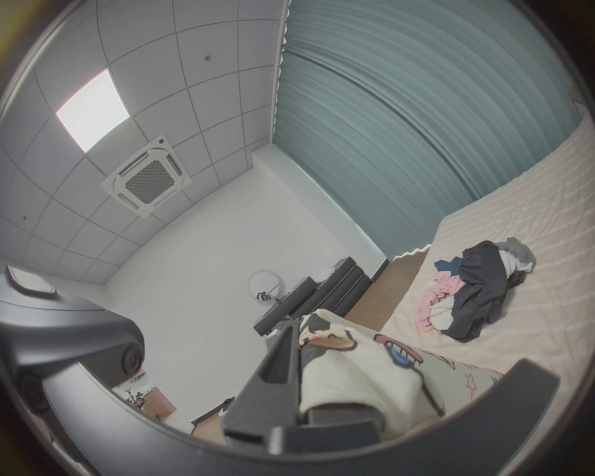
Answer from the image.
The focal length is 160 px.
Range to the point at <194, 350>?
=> The camera sees the point at <194, 350> at a depth of 184.0 centimetres.
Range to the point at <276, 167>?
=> The camera sees the point at <276, 167> at a depth of 253.3 centimetres.
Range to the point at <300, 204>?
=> The camera sees the point at <300, 204> at a depth of 244.3 centimetres.
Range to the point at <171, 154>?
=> The camera sees the point at <171, 154> at a depth of 149.2 centimetres.
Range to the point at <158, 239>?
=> The camera sees the point at <158, 239> at a depth of 221.7 centimetres.
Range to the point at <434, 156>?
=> The camera sees the point at <434, 156> at a depth of 100.4 centimetres.
